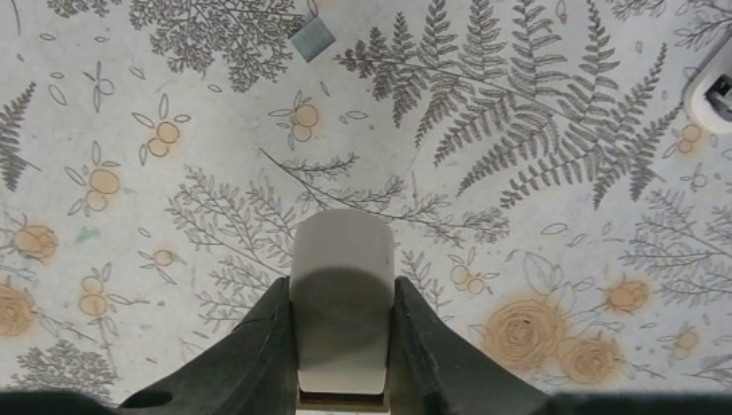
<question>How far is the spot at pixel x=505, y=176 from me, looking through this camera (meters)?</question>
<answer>approx. 0.271 meters</answer>
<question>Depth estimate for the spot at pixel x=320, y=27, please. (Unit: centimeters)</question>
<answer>approx. 24.5 centimeters</answer>
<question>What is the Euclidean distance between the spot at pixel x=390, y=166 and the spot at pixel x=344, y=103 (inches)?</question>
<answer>approx. 1.4 inches</answer>
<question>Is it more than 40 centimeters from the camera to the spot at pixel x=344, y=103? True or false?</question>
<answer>false</answer>
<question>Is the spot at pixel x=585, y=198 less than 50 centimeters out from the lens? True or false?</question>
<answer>true</answer>
